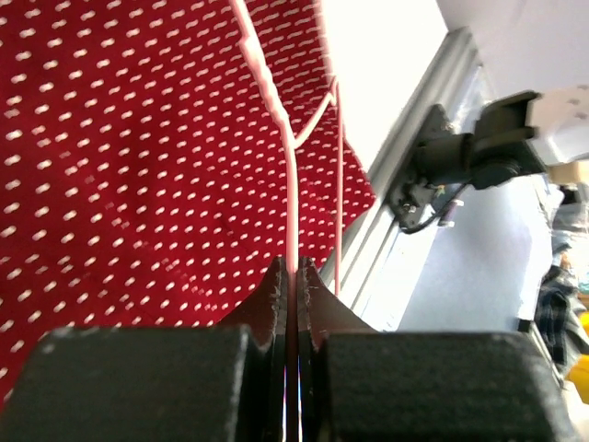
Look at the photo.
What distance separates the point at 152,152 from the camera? 24.2 centimetres
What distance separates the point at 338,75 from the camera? 38.4 centimetres
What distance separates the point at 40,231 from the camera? 19.9 centimetres
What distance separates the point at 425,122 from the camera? 49.7 centimetres
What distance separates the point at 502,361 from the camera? 3.1 centimetres
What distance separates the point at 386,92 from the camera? 44.6 centimetres
